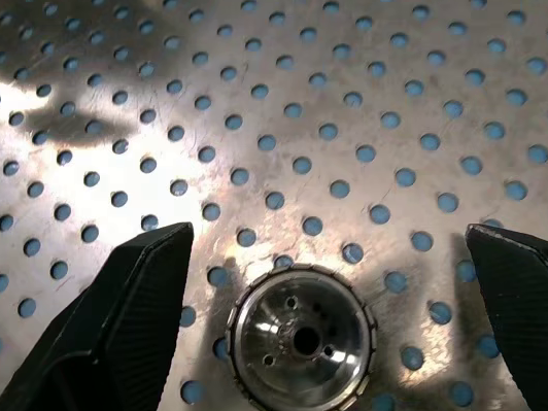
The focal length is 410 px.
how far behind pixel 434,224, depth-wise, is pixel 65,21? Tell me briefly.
Seen from the camera, pixel 65,21 lies further off than pixel 434,224 by about 51 mm.
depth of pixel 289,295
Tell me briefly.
From the viewpoint of this photo, pixel 289,295 is 112 mm away.
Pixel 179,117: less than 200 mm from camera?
Yes.
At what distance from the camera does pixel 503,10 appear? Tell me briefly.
From where the picture was taken, pixel 503,10 is about 142 mm away.
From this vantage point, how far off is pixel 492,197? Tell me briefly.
Looking through the camera, pixel 492,197 is about 121 mm away.
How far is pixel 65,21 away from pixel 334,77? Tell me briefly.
The estimated distance from pixel 334,77 to pixel 65,21 is 120 mm.
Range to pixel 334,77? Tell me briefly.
In this image, the depth of pixel 334,77 is roughly 142 mm.
